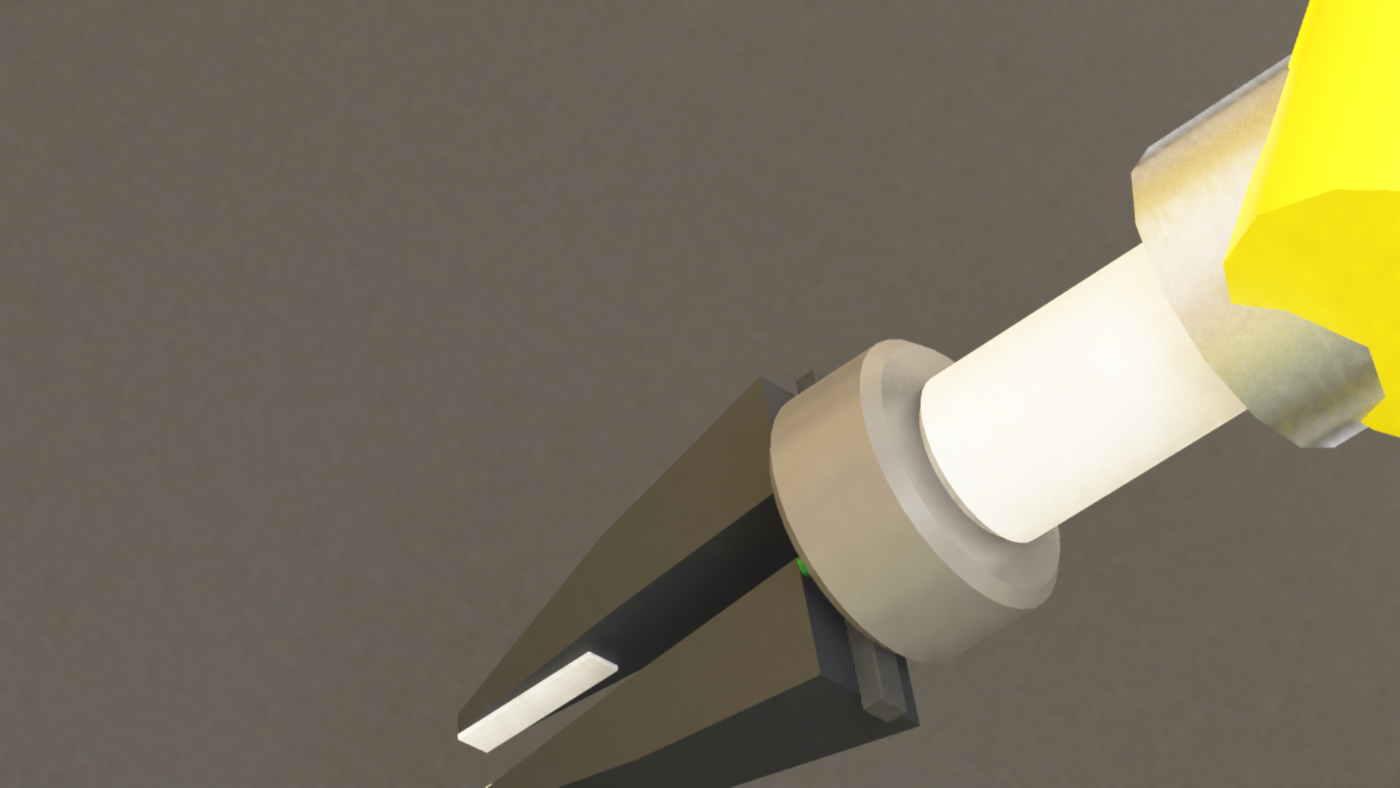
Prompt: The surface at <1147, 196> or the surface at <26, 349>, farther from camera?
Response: the surface at <26, 349>

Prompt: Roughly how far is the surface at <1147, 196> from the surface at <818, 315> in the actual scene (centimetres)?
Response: 33.9 centimeters

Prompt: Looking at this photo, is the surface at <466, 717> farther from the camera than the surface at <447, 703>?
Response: no

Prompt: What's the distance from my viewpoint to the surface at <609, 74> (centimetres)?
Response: 124.9 centimeters

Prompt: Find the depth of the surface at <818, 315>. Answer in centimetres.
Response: 120.9 centimeters

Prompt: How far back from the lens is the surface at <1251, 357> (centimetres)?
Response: 86.2 centimeters

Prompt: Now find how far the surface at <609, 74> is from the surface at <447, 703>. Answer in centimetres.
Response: 20.3 centimeters

